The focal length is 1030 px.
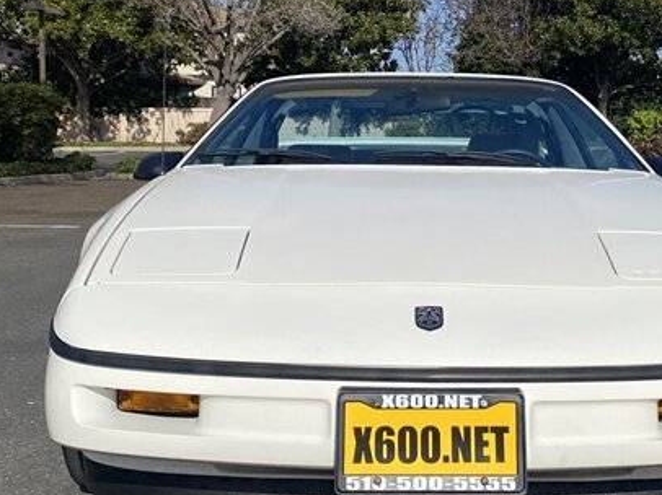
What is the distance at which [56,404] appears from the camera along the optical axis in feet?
8.22

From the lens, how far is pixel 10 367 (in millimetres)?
5143

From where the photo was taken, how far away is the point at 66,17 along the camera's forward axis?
1414 inches

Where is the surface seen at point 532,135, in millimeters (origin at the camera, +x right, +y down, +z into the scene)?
(783, -434, 3956)

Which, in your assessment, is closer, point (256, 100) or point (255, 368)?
point (255, 368)

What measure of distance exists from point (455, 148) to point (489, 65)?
104 ft

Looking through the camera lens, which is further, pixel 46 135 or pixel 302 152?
pixel 46 135

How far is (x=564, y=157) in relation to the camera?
3.83 metres

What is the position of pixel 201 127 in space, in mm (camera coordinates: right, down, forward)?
(-4394, -4104, 35463)

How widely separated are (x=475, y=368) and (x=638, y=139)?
2372 centimetres

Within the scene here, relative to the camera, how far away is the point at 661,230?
2.79m

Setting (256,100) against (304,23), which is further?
(304,23)

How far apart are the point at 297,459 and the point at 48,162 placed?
1973 cm

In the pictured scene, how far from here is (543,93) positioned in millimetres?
4129

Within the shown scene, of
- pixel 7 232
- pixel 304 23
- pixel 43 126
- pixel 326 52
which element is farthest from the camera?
pixel 326 52

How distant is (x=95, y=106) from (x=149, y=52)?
4.70m

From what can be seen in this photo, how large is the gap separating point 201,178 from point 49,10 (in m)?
31.9

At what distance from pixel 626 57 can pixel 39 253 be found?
2887 cm

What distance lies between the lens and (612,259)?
2.59 metres

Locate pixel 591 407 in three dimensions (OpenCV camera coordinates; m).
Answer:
(0.59, 0.36, 2.32)

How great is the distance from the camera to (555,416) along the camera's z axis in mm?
2314

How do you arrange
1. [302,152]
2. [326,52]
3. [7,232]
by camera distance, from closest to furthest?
[302,152], [7,232], [326,52]

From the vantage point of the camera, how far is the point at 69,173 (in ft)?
68.4
